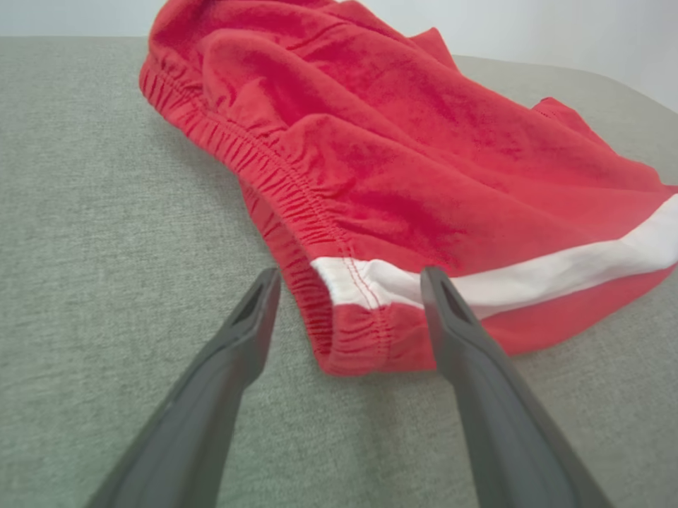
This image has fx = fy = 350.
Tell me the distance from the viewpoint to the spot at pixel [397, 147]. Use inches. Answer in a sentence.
The spot at pixel [397, 147] sits 5.8 in from the camera.

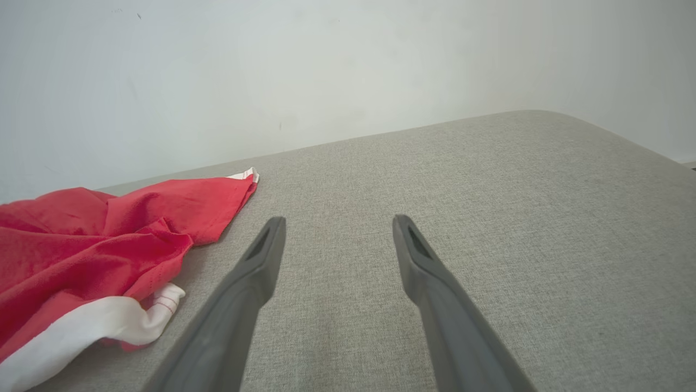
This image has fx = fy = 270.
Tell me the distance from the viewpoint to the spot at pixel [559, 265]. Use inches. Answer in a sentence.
The spot at pixel [559, 265] sits 6.9 in from the camera.

